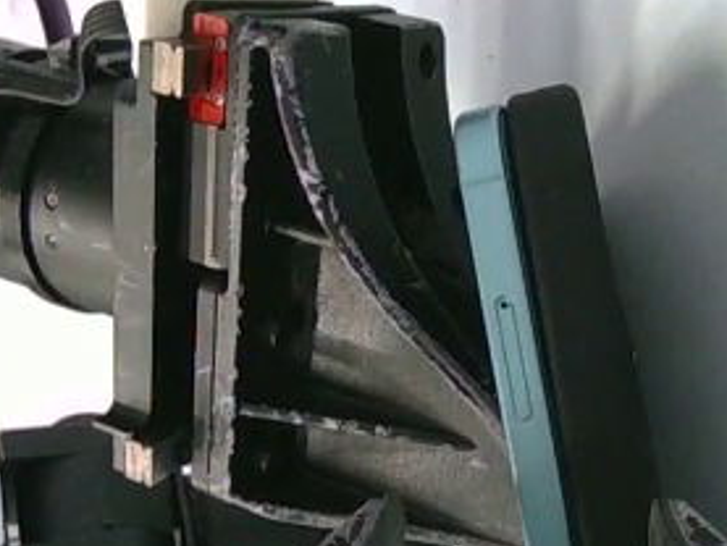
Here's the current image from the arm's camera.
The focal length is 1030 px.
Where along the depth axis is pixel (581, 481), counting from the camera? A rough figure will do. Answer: roughly 15 cm
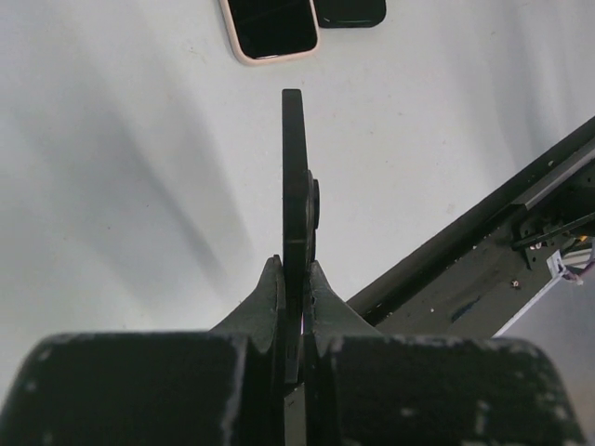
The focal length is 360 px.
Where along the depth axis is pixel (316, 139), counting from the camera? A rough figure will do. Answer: roughly 32 cm
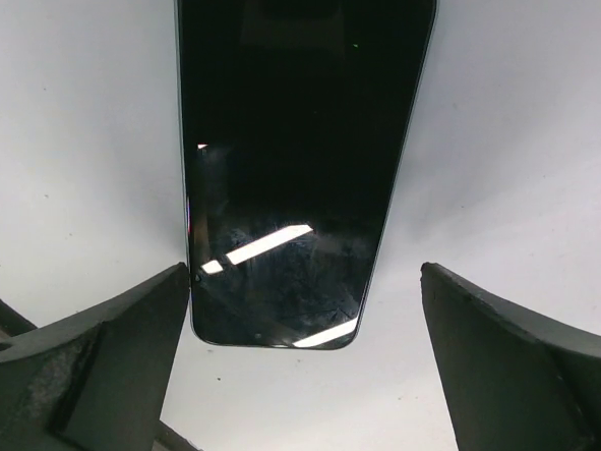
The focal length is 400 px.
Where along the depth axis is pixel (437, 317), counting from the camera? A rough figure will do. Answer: roughly 13 cm
